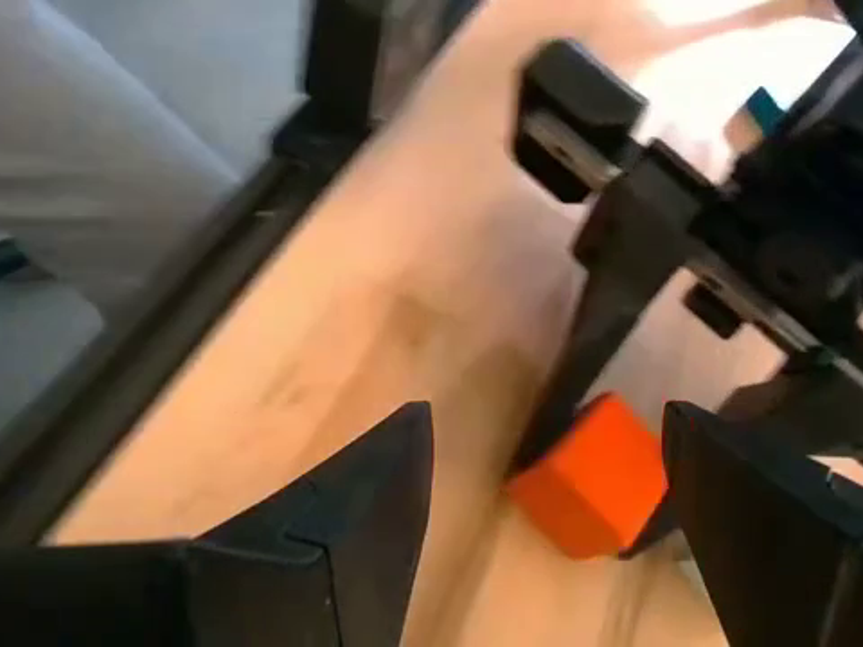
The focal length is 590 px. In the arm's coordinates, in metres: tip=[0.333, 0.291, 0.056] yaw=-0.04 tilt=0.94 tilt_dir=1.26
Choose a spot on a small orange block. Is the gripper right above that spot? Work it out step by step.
Small orange block: at (587, 493)
Going straight down, the gripper lands at: (463, 502)
Offset right in the picture ≈ 0.025 m
Offset up in the picture ≈ -0.001 m
Picture right, in the arm's axes = (cos(yaw), sin(yaw)) = (cos(-0.04), sin(-0.04)) = (0.999, -0.040)
Picture up, in the arm's axes = (-sin(yaw), cos(yaw)) = (0.040, 0.999)
Move = offset right × picture right + offset up × picture up = 0.025 × (0.999, -0.040) + (-0.001) × (0.040, 0.999) = (0.025, -0.002) m
Target = tip + move = (0.333, 0.291) + (0.025, -0.002) = (0.358, 0.289) m
Distance to move = √(0.025² + (-0.002)²) = 0.025 m
Lined up (within 0.02 m)? 0.025 ≥ 0.02, so no
